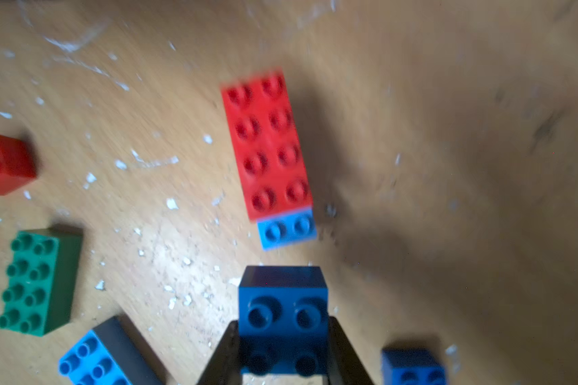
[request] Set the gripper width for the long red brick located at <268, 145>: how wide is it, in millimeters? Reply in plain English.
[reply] The span of the long red brick located at <268, 145> from edge to edge is 31 mm.
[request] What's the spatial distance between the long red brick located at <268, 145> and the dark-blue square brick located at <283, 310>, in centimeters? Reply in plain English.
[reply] The real-world distance between the long red brick located at <268, 145> and the dark-blue square brick located at <283, 310> is approximately 6.7 cm.
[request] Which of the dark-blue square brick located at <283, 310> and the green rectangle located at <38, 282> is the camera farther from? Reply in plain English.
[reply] Between the green rectangle located at <38, 282> and the dark-blue square brick located at <283, 310>, the one that lies farther from the camera is the green rectangle.
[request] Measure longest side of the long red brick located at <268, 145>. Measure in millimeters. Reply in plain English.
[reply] Measured along its longest side, the long red brick located at <268, 145> is about 62 mm.
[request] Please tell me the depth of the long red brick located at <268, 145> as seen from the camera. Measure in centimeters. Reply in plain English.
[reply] The estimated depth of the long red brick located at <268, 145> from the camera is 10.8 cm.
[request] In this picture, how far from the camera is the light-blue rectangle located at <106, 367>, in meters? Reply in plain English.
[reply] The depth of the light-blue rectangle located at <106, 367> is 0.150 m.
